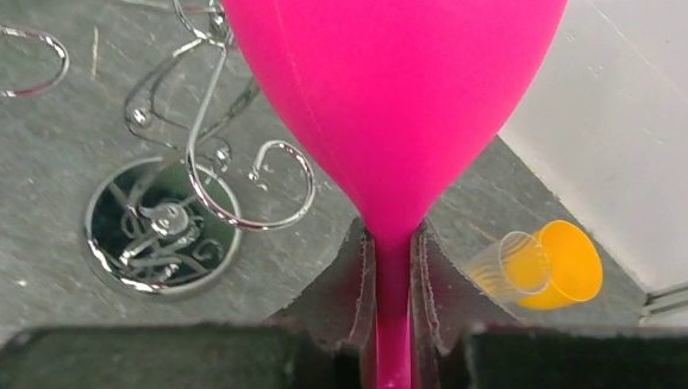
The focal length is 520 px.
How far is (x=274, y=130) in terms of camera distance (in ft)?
2.054

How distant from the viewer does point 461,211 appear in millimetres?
685

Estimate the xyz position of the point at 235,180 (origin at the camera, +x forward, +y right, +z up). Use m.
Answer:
(0.581, -0.117, 0.016)

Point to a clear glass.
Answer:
[506, 267]

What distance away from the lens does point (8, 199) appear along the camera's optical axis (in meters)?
0.493

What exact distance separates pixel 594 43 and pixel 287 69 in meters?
0.647

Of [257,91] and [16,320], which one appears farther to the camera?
[257,91]

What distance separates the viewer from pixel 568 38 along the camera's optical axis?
0.640m

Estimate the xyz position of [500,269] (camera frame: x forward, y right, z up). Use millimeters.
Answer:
(434, 135, -64)

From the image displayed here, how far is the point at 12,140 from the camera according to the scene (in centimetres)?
51.4

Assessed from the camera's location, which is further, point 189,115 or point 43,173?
point 189,115

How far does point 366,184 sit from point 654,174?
70.6cm

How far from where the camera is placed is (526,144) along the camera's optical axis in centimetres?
77.5

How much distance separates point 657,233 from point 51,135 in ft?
2.568

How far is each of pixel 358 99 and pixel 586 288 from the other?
1.613ft

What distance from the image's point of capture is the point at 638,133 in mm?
653

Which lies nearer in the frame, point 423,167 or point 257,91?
point 423,167

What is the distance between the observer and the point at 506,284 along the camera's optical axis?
17.19 inches
